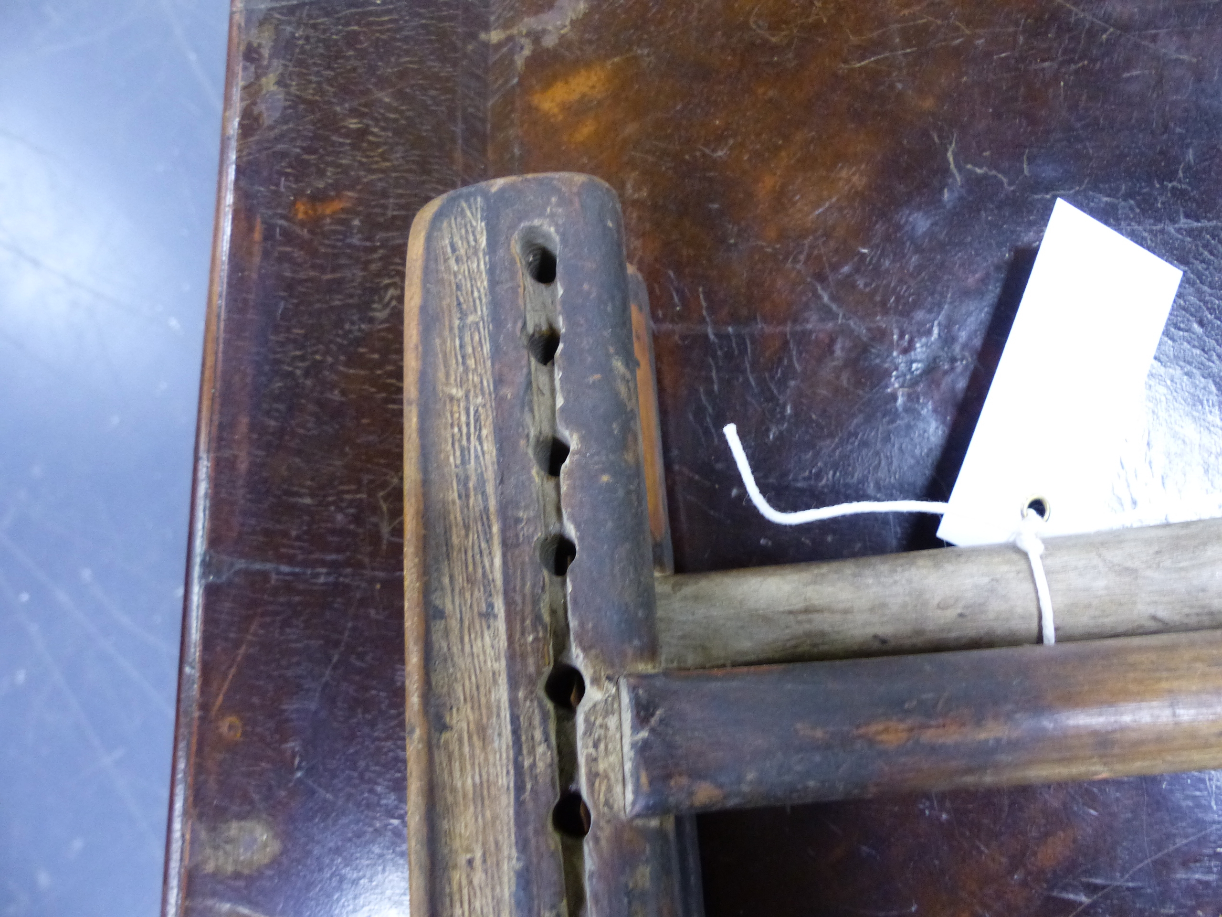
**Depth to the white paper tag, please. A rough figure will do.**
Roughly 10 inches.

**Estimate, in the real 3D scene, the distance from pixel (387, 753) to the white string @ (939, 509). A rough figure will do.**
Roughly 5 inches.

**how far the white paper tag @ (1065, 387) from pixel (296, 658)
A rough figure will do.**
Roughly 7 inches.

**Next: the white string @ (939, 509) or pixel (1100, 735), which is closer to the camera?**
Pixel (1100, 735).

**What's the range from the camera to pixel (387, 753)? A rough figure will do.**
Roughly 10 inches.

**In three-dimensional space, how far apart are pixel (589, 600) and pixel (1100, 735)? A rough figure will do.**
Roughly 3 inches.

**Of pixel (589, 600) and pixel (296, 658), which sits deeper in the scene?**
Pixel (296, 658).

